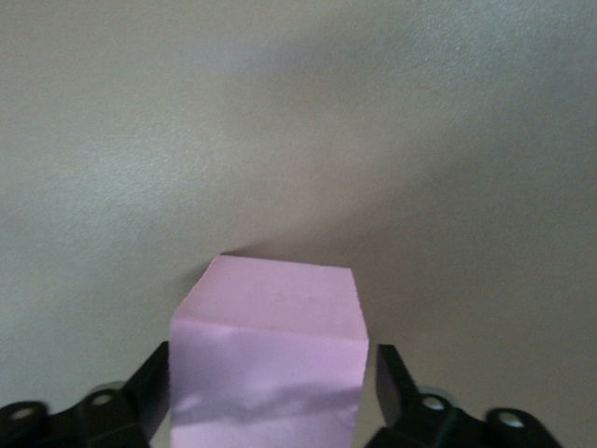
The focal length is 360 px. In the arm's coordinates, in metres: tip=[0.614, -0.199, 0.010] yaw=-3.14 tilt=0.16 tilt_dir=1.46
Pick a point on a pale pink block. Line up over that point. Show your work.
Pale pink block: at (271, 337)
Spot straight below the gripper: (280, 348)
Error right in the picture ≈ 0.003 m
Error up in the picture ≈ 0.043 m
Picture right, in the arm's axes = (cos(yaw), sin(yaw)) = (cos(-3.14), sin(-3.14)) = (-1.000, -0.002)
Picture up, in the arm's axes = (-sin(yaw), cos(yaw)) = (0.002, -1.000)
Move = error right × picture right + error up × picture up = 0.003 × (-1.000, -0.002) + 0.043 × (0.002, -1.000) = (-0.003, -0.043) m
Goal = tip + move = (0.614, -0.199) + (-0.003, -0.043) = (0.611, -0.242) m
Distance to move = √((-0.003)² + (-0.043)²) = 0.043 m
Lined up before moving (within 0.02 m)? 0.043 ≥ 0.02, so no
